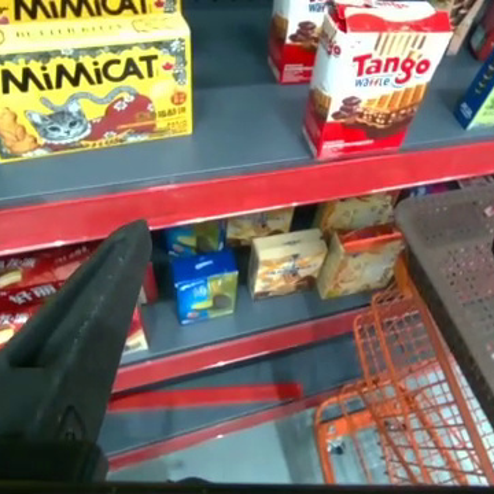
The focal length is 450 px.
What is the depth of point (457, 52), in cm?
62.1
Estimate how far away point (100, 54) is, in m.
0.346
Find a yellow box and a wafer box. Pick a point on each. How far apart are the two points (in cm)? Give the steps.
Yellow box: pixel (70, 84), depth ≈ 35.5 cm
Wafer box: pixel (384, 40), depth ≈ 36.3 cm
Difference in the image plane ≈ 25.4 cm
Depth difference = 36.3 − 35.5 = 0.8 cm
Total distance = √(difference in the image plane² + depth difference²) = √(25.4² + 0.8²) = 25.4 cm
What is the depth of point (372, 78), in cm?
39.1
